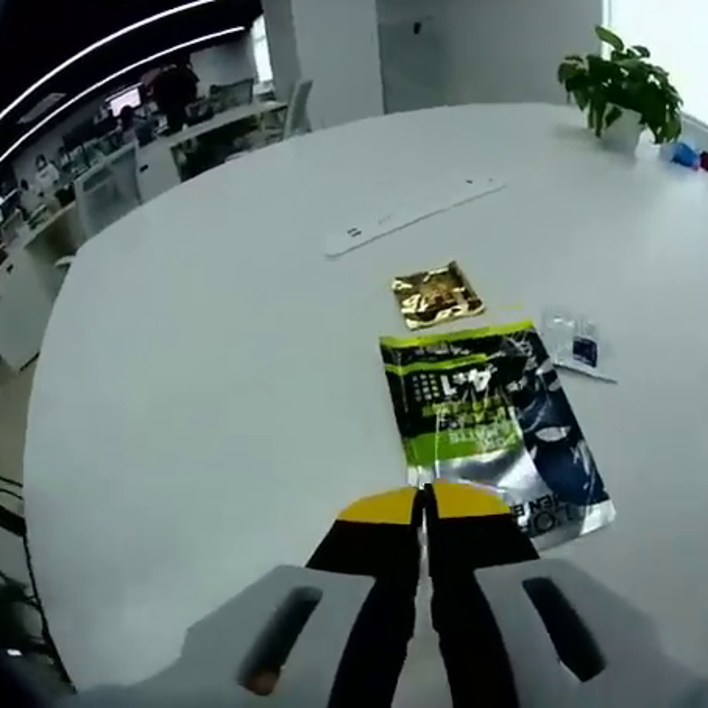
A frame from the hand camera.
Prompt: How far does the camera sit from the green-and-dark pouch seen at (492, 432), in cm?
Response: Approximately 19 centimeters.

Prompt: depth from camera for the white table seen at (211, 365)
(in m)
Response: About 0.23 meters from the camera.

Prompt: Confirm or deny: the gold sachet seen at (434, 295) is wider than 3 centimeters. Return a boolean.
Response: true

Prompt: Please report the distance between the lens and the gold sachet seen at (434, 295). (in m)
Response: It's roughly 0.27 meters from the lens.

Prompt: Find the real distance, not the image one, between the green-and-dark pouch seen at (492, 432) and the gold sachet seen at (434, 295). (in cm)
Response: Around 13 centimeters.

